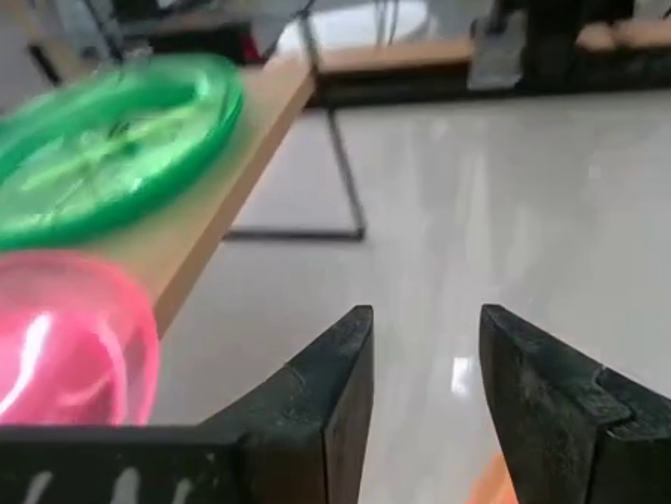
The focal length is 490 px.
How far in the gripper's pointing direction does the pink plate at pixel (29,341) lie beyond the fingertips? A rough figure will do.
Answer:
5cm
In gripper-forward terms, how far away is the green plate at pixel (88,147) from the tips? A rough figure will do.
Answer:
15cm
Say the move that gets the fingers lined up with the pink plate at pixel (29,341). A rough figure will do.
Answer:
14cm to the left and 3cm down
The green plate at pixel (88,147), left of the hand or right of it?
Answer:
left
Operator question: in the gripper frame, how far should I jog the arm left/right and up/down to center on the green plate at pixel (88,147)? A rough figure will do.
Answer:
16cm to the left and 2cm up
